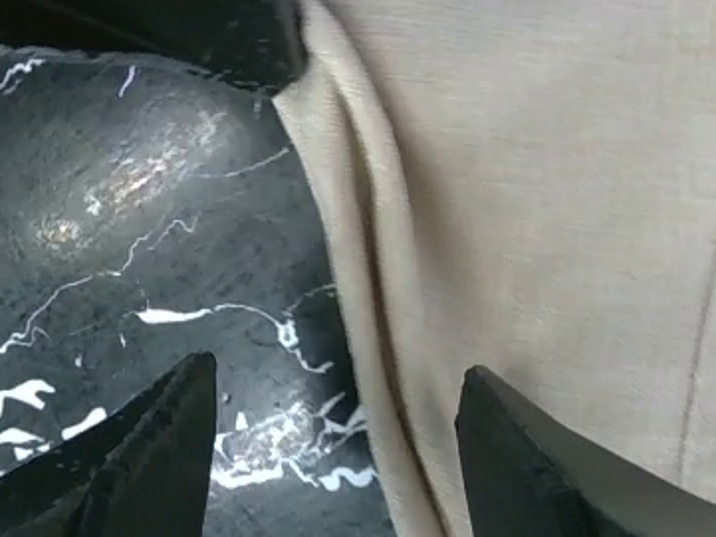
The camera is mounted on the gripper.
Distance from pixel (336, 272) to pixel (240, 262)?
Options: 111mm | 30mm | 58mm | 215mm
30mm
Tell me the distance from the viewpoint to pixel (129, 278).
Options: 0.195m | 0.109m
0.195m
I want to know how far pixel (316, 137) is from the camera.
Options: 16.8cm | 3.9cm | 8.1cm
16.8cm
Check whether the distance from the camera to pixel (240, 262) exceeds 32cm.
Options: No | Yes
No
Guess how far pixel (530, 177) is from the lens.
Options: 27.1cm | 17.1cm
17.1cm
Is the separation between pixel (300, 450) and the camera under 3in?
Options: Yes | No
No
